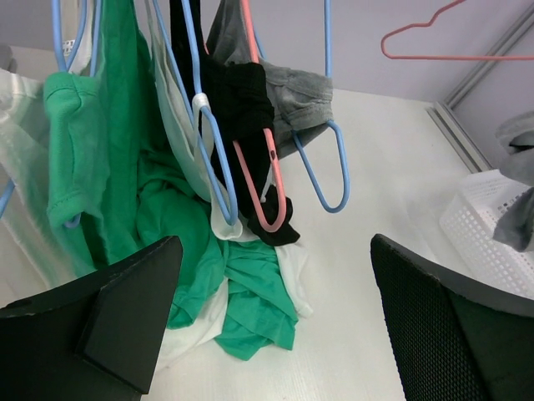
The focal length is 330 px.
For a person standing where the camera is and facing the same way, which hand, left or right, is farther from the green garment at pixel column 125, row 131?
A) left
B) right
B
Should someone behind the camera, looking the same way, grab the green garment at pixel column 125, row 131 with their right or left hand to avoid reaching across their body?
A) left
B) right
A
